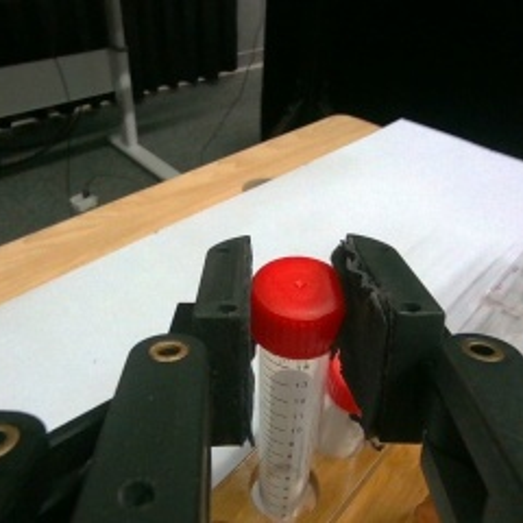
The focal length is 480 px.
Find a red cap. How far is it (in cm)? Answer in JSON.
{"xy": [299, 308], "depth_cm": 9.0}
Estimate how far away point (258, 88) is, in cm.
250.5
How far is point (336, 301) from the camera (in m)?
0.093
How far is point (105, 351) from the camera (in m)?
0.307
